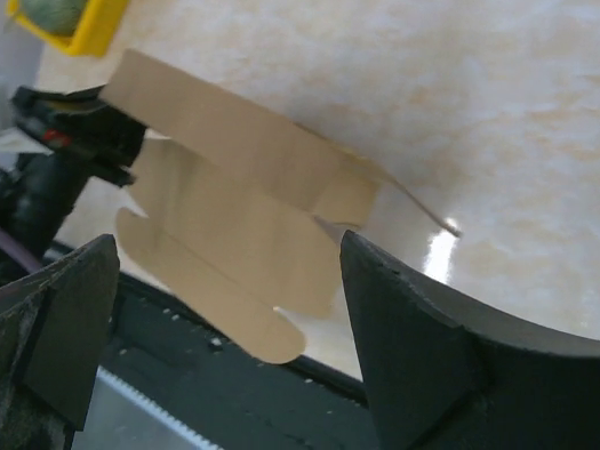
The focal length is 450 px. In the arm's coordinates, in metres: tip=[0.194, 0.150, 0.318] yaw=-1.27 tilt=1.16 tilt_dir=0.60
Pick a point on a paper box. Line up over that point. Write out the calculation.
Paper box: at (234, 193)
Spot straight below the gripper: (428, 258)
Error right in the picture ≈ -0.144 m
Error up in the picture ≈ 0.059 m
Picture right, in the arm's axes = (cos(yaw), sin(yaw)) = (cos(-1.27), sin(-1.27)) = (0.296, -0.955)
Picture up, in the arm's axes = (-sin(yaw), cos(yaw)) = (0.955, 0.296)
Move = error right × picture right + error up × picture up = -0.144 × (0.296, -0.955) + 0.059 × (0.955, 0.296) = (0.014, 0.155) m
Goal = tip + move = (0.194, 0.150) + (0.014, 0.155) = (0.208, 0.305) m
Distance to move = √(0.014² + 0.155²) = 0.156 m
Lined up before moving (within 0.02 m)? 0.156 ≥ 0.02, so no
